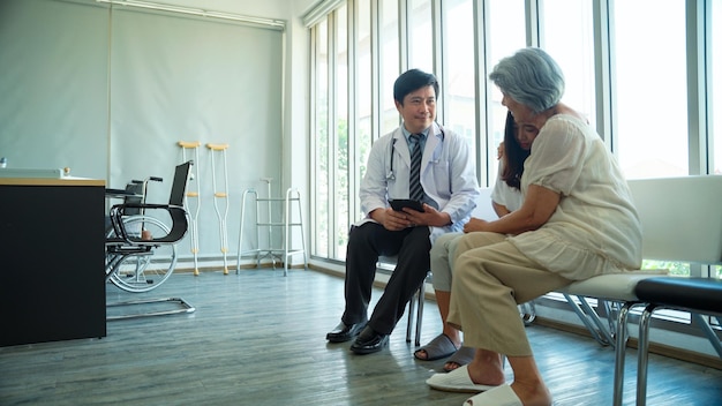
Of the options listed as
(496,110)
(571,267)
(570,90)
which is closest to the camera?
(571,267)

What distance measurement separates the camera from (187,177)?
3193 mm

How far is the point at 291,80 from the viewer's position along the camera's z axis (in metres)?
5.66

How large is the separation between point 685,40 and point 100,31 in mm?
5004

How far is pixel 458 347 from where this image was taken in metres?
2.07

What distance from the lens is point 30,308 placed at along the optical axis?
2.18 meters

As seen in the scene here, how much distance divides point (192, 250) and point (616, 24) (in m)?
4.34

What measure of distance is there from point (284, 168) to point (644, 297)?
16.0 feet

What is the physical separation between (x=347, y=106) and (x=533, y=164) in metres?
3.73

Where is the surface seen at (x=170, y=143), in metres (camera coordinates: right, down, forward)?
(-1.97, -0.61, 5.27)

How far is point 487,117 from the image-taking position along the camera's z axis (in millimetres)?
3189

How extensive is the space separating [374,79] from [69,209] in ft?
9.39

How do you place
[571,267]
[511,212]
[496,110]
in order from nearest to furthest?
[571,267] < [511,212] < [496,110]

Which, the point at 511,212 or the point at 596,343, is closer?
the point at 511,212

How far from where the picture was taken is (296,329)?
8.41 feet

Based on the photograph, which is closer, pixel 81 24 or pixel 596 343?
pixel 596 343

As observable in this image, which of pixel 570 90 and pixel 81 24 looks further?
pixel 81 24

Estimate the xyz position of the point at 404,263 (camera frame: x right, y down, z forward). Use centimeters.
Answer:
(17, 24, 206)

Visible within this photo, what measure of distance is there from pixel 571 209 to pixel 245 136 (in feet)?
15.3

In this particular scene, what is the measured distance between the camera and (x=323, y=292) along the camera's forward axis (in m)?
3.83

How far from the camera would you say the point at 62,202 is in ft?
7.36

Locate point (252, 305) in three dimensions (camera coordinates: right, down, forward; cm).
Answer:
(-70, 66, 328)

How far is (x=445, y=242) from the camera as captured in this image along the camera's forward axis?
183 cm
